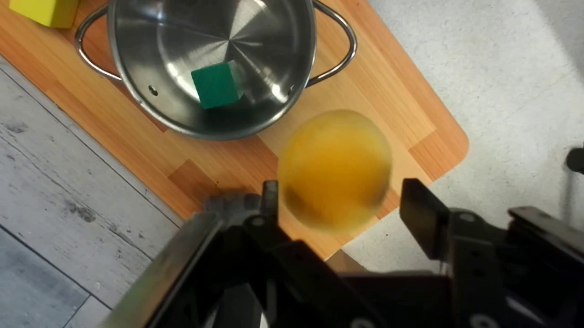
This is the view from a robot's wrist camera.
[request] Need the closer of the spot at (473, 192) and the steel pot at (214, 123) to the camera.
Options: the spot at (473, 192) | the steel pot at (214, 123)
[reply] the steel pot at (214, 123)
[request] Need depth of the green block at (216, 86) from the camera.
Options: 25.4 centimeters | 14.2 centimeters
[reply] 25.4 centimeters
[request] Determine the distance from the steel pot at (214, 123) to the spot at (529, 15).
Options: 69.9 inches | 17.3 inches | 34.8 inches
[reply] 34.8 inches
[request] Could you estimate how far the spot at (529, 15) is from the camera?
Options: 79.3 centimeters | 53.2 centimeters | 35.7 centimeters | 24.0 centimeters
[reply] 79.3 centimeters
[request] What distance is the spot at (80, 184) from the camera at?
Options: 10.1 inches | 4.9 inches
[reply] 10.1 inches
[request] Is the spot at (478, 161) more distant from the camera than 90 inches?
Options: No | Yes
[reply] No
